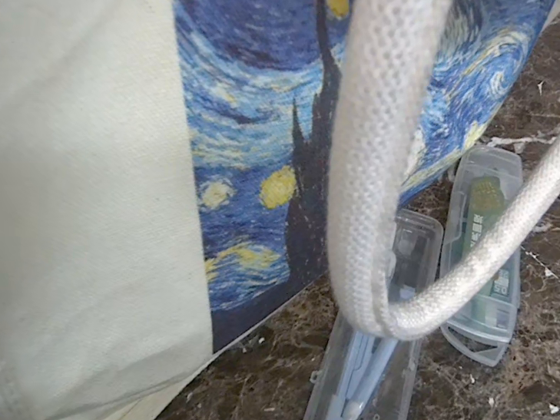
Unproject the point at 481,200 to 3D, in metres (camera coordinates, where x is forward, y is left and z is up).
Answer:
(0.301, -0.125, 0.005)

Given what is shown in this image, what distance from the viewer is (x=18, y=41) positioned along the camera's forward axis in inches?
4.15

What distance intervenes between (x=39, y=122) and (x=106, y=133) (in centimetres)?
1.4

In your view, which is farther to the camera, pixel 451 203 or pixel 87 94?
pixel 451 203

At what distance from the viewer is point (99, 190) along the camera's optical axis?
0.136m

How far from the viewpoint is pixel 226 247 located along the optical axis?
0.177 metres

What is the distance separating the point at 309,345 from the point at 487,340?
9.4 cm

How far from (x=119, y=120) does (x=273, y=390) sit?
0.557 feet

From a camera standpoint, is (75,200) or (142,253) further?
(142,253)

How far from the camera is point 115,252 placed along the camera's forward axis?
0.152 m

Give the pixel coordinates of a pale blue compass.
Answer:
(363, 395)

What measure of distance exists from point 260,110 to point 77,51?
49mm

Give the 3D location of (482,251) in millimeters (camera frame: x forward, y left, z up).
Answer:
(164, -68, -13)

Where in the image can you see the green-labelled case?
(482, 206)

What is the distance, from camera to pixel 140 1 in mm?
111

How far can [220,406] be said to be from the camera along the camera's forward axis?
0.256 m

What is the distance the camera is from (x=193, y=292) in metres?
0.183

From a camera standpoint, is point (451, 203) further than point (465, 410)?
Yes

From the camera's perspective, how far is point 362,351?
0.257 metres
